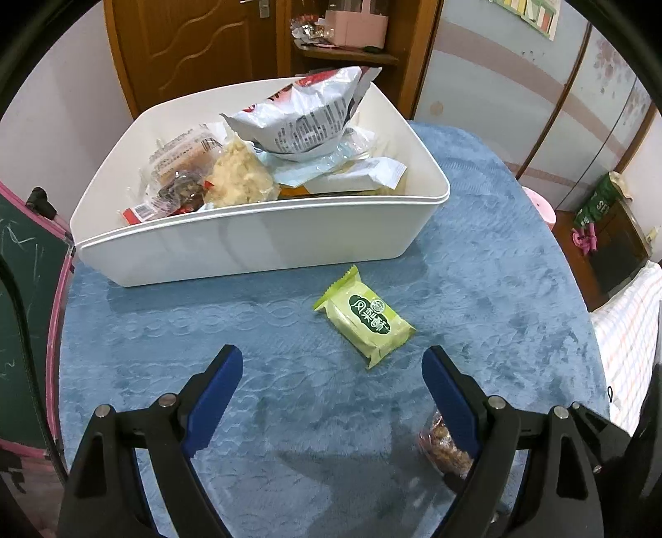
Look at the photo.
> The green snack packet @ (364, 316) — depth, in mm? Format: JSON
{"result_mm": 184}
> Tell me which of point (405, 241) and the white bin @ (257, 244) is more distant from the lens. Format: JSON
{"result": "point (405, 241)"}
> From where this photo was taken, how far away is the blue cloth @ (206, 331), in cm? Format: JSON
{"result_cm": 18.4}
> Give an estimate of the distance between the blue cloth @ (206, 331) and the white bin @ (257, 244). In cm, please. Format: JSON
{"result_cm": 8.2}
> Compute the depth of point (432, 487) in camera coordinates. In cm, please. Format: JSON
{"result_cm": 13.5}
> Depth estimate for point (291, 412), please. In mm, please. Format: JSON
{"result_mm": 162}
